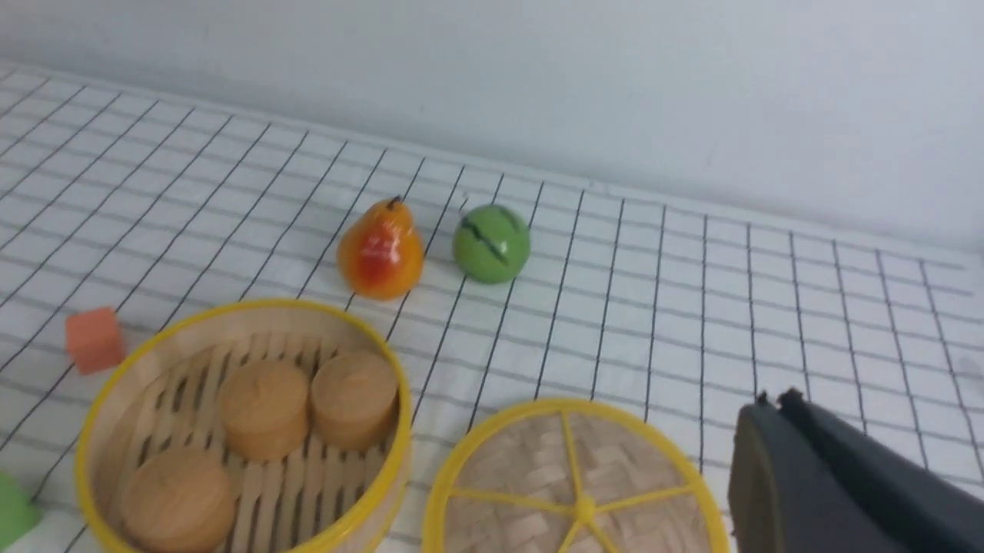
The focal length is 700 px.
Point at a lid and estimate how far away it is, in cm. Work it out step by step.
Pixel: (530, 485)
Opposite edges: (437, 475), (700, 475)
Apparent size = 700 − 437 = 263 px
Real size ≈ 20.7 cm
Distance = focal length × real size ÷ apparent size = 700 × 20.7 ÷ 263 = 55.1 cm
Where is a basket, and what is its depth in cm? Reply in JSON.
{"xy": [254, 306], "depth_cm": 58.0}
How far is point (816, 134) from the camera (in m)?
0.772
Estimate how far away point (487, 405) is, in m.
0.607
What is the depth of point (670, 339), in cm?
67.9
